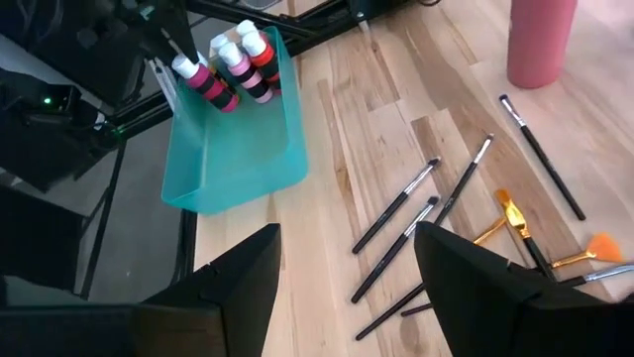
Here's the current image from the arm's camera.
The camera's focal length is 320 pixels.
Pick the nearer of point 113,81 and point 172,195.
Answer: Point 172,195
How far off is point 562,158 from whoever took this picture (millimetres)? Roughly is fine. Don't use digits.
Answer: Two hundred ninety-seven millimetres
quick check: point 42,59 or point 325,330 closer to cam?
Answer: Point 325,330
Of point 591,119 and point 358,112, which has the smaller depth?
Answer: Point 591,119
How far from point 172,195 is point 358,112 (millimetres)? Roughly is fine. Don't use digits.
Answer: Two hundred sixty-seven millimetres
